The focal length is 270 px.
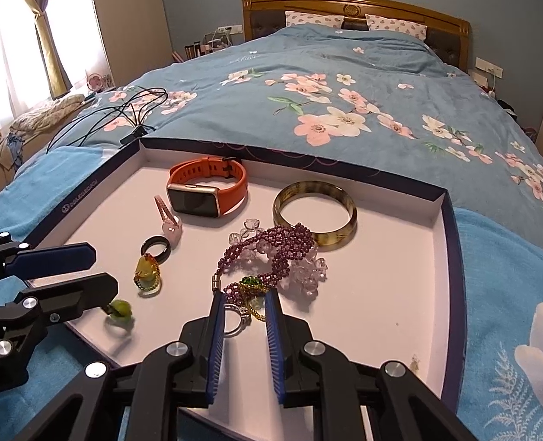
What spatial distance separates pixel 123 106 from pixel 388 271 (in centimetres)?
93.9

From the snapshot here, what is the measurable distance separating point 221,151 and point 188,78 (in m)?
0.884

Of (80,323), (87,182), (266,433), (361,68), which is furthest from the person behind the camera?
(361,68)

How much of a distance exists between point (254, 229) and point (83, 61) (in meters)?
2.734

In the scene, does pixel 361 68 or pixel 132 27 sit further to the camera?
pixel 132 27

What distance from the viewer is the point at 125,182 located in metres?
0.245

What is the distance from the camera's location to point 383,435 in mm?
52

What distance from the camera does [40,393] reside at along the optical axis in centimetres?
9.1

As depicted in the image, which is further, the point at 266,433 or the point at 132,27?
the point at 132,27

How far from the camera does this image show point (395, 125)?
503 millimetres

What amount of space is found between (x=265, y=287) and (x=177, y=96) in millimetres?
860

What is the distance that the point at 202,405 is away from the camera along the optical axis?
63 millimetres

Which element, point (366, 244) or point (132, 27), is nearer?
point (366, 244)

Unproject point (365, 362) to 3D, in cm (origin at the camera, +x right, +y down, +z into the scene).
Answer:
(5.2, 7.3, 11.9)

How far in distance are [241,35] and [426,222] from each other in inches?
97.70

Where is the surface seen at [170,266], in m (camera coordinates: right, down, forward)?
(-0.068, 0.031, 0.168)

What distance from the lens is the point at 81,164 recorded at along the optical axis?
0.289 metres

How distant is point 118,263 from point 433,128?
723mm

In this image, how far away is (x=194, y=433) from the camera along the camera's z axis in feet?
0.306

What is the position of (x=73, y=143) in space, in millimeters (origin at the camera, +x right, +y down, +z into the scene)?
(-566, -236, 593)

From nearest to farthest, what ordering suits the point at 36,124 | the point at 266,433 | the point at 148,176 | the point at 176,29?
the point at 266,433 → the point at 148,176 → the point at 36,124 → the point at 176,29

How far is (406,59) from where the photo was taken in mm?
1159

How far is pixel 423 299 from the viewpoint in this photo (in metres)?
0.143
